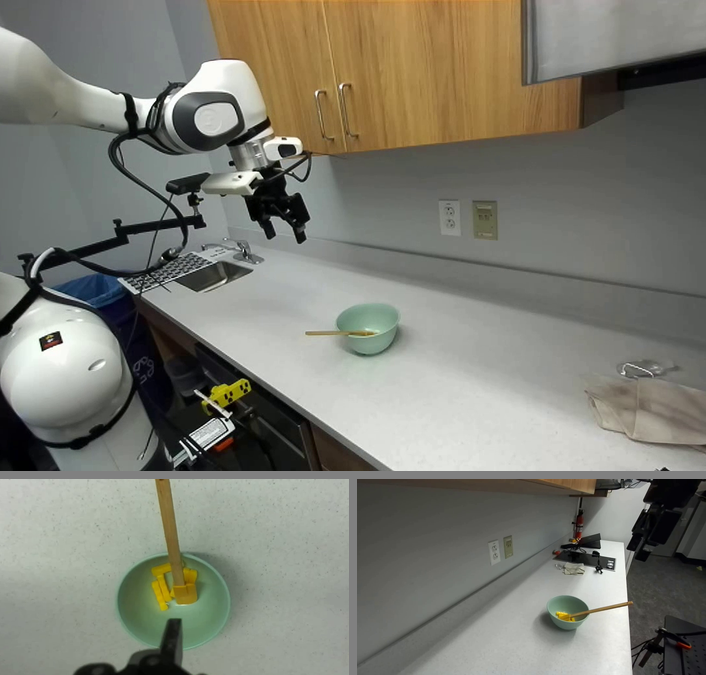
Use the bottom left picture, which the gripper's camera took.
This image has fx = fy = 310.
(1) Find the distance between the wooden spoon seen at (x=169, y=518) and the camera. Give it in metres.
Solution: about 0.348 metres
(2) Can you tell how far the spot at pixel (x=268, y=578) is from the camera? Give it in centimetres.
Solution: about 53.1 centimetres
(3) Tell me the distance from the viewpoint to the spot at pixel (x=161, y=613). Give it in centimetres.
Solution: about 54.4 centimetres
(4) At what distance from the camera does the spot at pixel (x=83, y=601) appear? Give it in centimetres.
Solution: about 56.5 centimetres
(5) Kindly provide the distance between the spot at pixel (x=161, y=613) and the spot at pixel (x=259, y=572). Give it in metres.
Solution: about 0.183 metres
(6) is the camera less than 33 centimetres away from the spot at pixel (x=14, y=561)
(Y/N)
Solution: N
